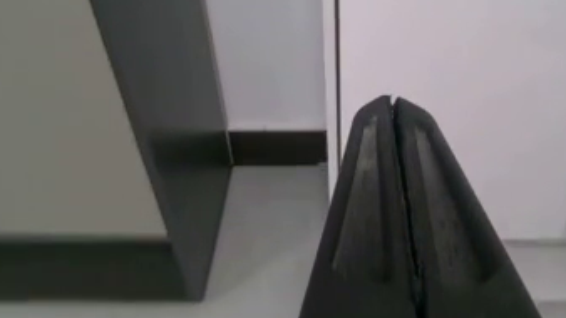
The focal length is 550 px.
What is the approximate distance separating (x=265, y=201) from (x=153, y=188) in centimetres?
27.0

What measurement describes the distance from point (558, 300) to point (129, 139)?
1.739ft

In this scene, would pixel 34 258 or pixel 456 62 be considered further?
pixel 34 258

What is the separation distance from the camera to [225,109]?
828 millimetres

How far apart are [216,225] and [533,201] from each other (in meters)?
0.43

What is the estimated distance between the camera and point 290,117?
0.83 m

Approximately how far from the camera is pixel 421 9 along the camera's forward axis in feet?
1.35

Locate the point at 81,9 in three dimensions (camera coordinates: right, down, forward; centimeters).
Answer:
(-15.6, -11.7, 44.3)

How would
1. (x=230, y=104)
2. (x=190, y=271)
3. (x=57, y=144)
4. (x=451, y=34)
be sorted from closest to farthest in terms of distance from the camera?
(x=451, y=34) → (x=57, y=144) → (x=190, y=271) → (x=230, y=104)

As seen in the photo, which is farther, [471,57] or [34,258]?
[34,258]

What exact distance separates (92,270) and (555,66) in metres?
0.60

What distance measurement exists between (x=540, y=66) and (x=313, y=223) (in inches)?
17.00

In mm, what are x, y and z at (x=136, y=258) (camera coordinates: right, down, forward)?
(-188, 129, 745)

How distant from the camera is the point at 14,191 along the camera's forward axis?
591 mm

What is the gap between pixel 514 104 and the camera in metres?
0.46

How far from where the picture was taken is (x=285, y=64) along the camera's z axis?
0.77 metres

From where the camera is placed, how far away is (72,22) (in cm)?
45.1

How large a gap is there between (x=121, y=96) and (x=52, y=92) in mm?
58

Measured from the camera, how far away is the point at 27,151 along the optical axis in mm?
551

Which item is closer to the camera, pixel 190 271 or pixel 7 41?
pixel 7 41

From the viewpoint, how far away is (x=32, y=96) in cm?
50.4

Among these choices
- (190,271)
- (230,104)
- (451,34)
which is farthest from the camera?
(230,104)

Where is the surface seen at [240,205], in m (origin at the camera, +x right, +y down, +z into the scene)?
(-0.060, 0.067, 0.819)
